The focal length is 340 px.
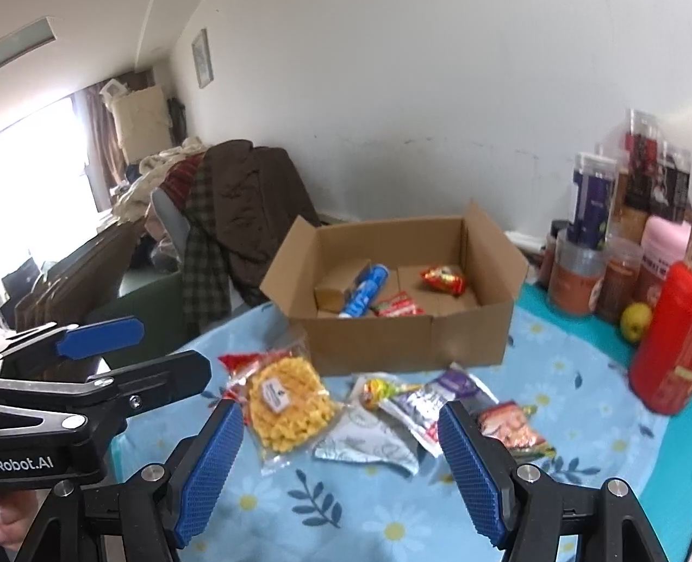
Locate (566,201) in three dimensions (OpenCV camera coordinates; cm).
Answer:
(40.9, -15.9, 51.7)

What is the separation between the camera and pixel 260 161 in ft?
3.116

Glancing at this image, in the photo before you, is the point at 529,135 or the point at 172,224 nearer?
the point at 529,135

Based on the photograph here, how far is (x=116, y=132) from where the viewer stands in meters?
2.384

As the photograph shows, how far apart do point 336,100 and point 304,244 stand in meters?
0.699

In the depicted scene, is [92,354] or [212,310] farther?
[212,310]

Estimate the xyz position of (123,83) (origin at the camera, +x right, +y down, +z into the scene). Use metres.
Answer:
(-2.001, -1.878, 2.174)

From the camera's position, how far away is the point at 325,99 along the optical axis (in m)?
0.969

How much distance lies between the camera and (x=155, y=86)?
88.56 inches

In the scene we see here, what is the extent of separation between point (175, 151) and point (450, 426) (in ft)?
8.558

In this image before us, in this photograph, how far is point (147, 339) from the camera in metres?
0.982

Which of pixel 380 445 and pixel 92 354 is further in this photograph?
pixel 380 445

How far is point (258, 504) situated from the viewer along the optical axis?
0.230 metres

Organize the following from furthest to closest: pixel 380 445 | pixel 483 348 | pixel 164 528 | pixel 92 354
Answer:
pixel 483 348 > pixel 380 445 > pixel 92 354 > pixel 164 528

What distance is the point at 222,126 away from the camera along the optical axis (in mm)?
1791

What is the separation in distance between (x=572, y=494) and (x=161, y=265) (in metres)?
1.743

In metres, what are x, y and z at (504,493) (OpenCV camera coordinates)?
(0.039, 0.051, 0.063)

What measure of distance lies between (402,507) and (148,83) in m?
3.683

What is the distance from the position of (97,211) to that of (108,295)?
2553mm

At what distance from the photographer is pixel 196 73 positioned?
184.4cm

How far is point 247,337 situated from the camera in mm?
425

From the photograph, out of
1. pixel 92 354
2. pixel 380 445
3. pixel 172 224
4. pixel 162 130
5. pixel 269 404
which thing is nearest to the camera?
pixel 92 354

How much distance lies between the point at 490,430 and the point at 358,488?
0.388 ft
